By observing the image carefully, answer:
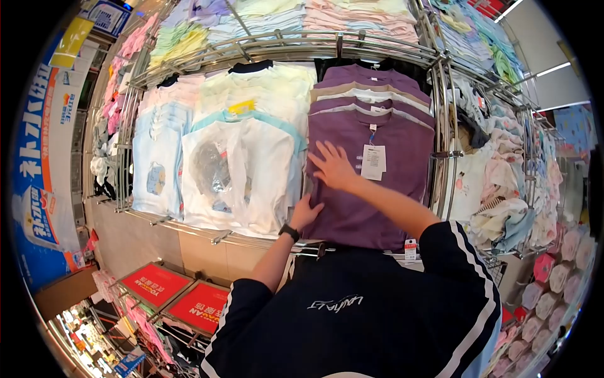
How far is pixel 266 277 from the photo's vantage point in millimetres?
442

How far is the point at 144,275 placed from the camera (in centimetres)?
130.5

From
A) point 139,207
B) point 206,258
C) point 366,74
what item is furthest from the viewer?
point 206,258

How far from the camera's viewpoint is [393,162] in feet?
1.996

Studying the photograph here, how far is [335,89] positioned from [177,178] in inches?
29.11

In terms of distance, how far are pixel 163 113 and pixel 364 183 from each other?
959mm

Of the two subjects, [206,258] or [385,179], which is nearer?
[385,179]

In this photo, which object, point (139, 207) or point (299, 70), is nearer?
point (299, 70)

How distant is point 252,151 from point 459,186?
81.6 cm

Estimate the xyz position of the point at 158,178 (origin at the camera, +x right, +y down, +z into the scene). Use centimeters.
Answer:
(-75.5, -7.1, 75.4)

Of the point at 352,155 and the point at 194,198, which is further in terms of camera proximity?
the point at 194,198

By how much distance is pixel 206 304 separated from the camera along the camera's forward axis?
4.035ft

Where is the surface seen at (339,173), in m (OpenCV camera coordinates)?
(0.083, -0.052, 0.519)

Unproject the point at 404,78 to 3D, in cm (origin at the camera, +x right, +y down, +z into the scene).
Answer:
(35.8, -42.7, 56.6)

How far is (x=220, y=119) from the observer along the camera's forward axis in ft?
2.141

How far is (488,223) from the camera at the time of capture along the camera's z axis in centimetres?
54.1

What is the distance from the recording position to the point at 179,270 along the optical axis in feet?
5.623

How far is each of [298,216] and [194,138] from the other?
0.526 m

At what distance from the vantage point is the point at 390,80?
0.591m

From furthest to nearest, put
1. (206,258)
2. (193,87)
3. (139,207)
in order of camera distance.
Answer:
(206,258), (139,207), (193,87)

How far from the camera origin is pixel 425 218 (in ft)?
1.179

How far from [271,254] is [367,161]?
16.73 inches

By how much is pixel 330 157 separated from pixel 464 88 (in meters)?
0.616
